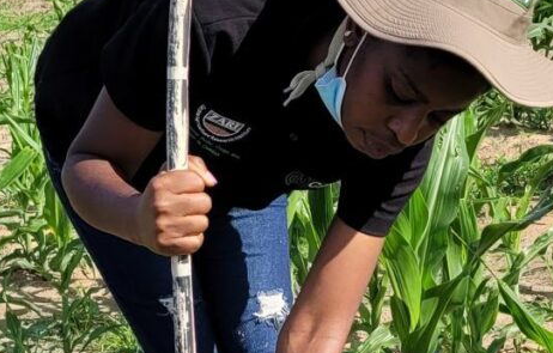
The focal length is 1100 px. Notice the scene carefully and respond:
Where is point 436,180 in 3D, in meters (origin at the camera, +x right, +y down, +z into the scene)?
(0.31, 0.01, 2.10)

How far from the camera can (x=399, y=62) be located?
4.02ft

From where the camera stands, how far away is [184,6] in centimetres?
111

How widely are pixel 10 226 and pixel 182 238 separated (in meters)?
2.04

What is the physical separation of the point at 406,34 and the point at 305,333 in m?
0.55

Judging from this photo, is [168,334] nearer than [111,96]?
No

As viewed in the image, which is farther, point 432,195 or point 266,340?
point 432,195

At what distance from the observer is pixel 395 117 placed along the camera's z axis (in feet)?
4.13

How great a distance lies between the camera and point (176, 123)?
1104 millimetres

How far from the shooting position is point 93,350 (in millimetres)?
2895

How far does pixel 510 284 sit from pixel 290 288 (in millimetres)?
713

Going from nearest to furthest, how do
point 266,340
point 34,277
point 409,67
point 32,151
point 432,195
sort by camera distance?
point 409,67, point 266,340, point 432,195, point 32,151, point 34,277

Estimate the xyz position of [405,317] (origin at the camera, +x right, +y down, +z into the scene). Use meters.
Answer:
(0.24, 0.26, 2.06)

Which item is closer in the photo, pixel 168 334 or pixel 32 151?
pixel 168 334

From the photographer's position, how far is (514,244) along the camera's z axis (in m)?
2.85

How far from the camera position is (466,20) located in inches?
47.4

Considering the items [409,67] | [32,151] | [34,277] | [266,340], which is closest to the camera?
[409,67]

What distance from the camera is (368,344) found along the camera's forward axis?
2171 mm

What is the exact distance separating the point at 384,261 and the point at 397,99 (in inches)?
36.4

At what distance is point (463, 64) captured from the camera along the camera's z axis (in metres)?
1.21

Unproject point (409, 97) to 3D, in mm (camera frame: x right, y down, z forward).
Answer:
(151, -89, 1243)

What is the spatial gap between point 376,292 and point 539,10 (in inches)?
106

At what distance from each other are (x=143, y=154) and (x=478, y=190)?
1859mm
